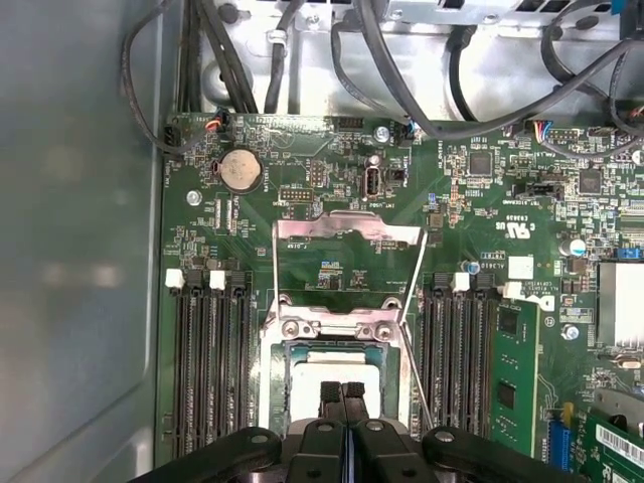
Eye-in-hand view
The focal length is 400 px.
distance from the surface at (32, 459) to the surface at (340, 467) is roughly nine centimetres
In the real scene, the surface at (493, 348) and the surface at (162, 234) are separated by seventeen centimetres, point to point.
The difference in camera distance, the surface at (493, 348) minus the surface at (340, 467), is ten centimetres.
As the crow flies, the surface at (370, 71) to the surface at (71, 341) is nineteen centimetres.
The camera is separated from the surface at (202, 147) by twenty centimetres.
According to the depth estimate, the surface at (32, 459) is twelve centimetres from the camera.
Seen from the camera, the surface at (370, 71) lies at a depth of twenty-two centimetres.
